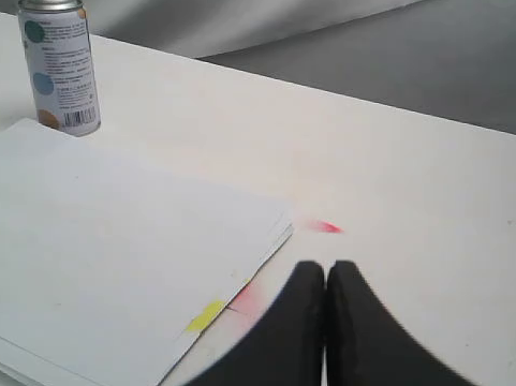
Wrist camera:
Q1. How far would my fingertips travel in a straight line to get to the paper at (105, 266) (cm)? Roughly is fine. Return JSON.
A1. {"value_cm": 32}

